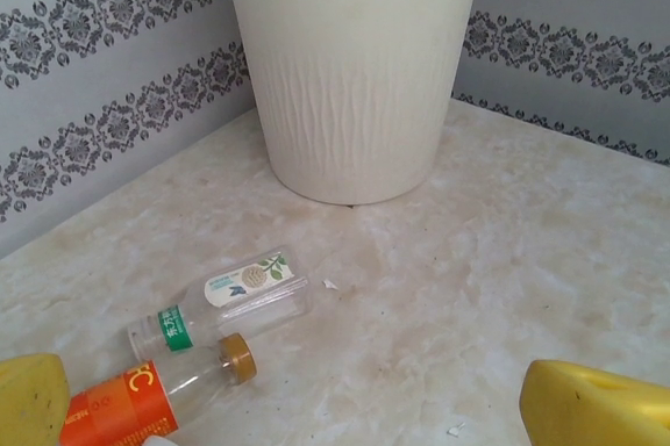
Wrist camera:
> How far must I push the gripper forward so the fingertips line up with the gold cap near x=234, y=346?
The gold cap near x=234, y=346 is 22.1 cm ahead.
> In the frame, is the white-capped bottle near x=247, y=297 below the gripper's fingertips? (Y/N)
N.
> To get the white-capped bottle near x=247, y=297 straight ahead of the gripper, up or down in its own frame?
It's down.
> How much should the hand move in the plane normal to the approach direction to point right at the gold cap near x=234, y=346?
You'd move 4.8 cm left and 19.2 cm down.
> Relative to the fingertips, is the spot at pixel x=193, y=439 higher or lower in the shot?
In the shot, the spot at pixel x=193, y=439 appears lower than the fingertips.
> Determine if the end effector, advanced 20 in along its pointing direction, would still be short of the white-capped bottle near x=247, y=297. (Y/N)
N
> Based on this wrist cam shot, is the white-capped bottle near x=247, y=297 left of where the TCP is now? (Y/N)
Y
